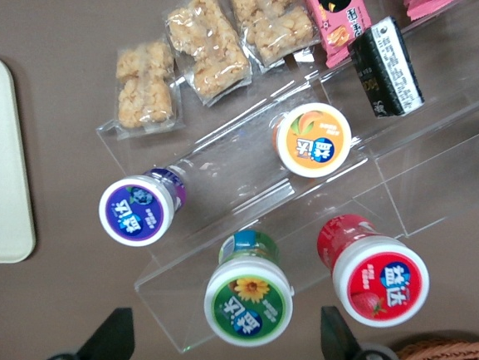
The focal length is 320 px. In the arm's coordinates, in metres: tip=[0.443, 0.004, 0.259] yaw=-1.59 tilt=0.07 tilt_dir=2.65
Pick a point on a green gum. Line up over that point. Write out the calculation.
Green gum: pixel (248, 300)
Spot straight below the gripper: (235, 278)
Error right in the picture ≈ 0.007 m
Error up in the picture ≈ -0.014 m
Picture right, in the arm's axes = (cos(yaw), sin(yaw)) = (cos(-1.59), sin(-1.59)) = (-0.019, -1.000)
Picture up, in the arm's axes = (-sin(yaw), cos(yaw)) = (1.000, -0.019)
Move = error right × picture right + error up × picture up = 0.007 × (-0.019, -1.000) + (-0.014) × (1.000, -0.019) = (-0.014, -0.007) m
Target = tip + move = (0.443, 0.004) + (-0.014, -0.007) = (0.429, -0.003) m
Distance to move = √((-0.014)² + (-0.007)²) = 0.016 m
Lined up before moving (within 0.02 m)? 0.016 < 0.02, so yes
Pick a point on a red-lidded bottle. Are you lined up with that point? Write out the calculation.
Red-lidded bottle: pixel (379, 280)
Spot straight below the gripper: (235, 278)
Error right in the picture ≈ 0.086 m
Error up in the picture ≈ -0.003 m
Picture right, in the arm's axes = (cos(yaw), sin(yaw)) = (cos(-1.59), sin(-1.59)) = (-0.019, -1.000)
Picture up, in the arm's axes = (-sin(yaw), cos(yaw)) = (1.000, -0.019)
Move = error right × picture right + error up × picture up = 0.086 × (-0.019, -1.000) + (-0.003) × (1.000, -0.019) = (-0.005, -0.086) m
Target = tip + move = (0.443, 0.004) + (-0.005, -0.086) = (0.438, -0.082) m
Distance to move = √((-0.005)² + (-0.086)²) = 0.086 m
Lined up (within 0.02 m)? 0.086 ≥ 0.02, so no
